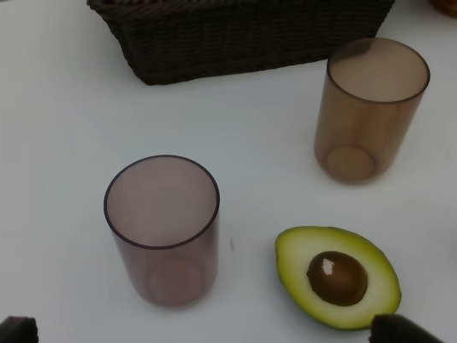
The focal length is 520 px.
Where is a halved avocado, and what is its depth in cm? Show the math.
Pixel: (337, 275)
Endpoints: (338, 228), (338, 328)
Size in the image = 328 - 228 = 100 px
True size ~ 7.2 cm
Distance from the camera = focal length * true size / size in the image = 520 * 7.2 / 100 = 37.4 cm
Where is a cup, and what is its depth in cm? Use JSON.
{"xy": [161, 228], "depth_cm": 39.5}
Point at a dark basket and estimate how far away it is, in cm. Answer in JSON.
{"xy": [253, 35], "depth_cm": 48.1}
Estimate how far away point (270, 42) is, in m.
0.49
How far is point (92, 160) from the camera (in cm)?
47.1
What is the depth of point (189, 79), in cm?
52.0
